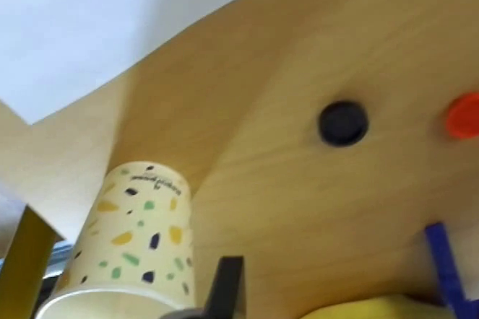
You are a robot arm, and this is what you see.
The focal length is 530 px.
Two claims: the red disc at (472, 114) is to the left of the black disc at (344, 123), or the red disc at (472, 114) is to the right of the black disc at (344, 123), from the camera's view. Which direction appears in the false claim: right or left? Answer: left
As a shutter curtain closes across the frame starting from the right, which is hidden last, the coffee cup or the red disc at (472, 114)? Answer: the coffee cup
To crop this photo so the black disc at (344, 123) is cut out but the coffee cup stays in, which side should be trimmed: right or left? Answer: right
